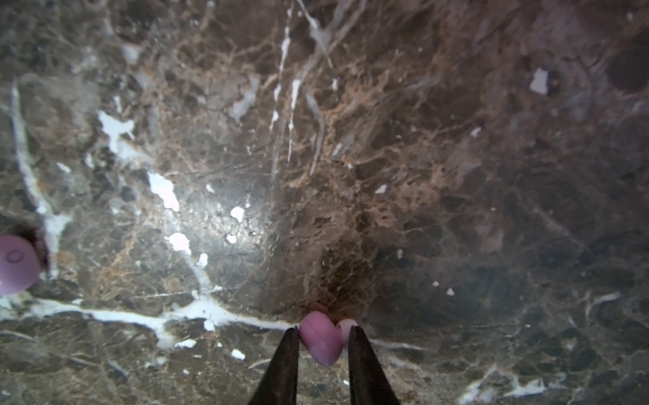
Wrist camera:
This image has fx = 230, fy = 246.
In the actual world, the point at (495, 340) is how far from the point at (278, 31)? -> 15.0 centimeters
Find the distance between the point at (181, 100) and the camera. -> 7.8 centimeters
Between the point at (243, 141) and the point at (181, 100), what's the distance? -> 2.4 centimeters
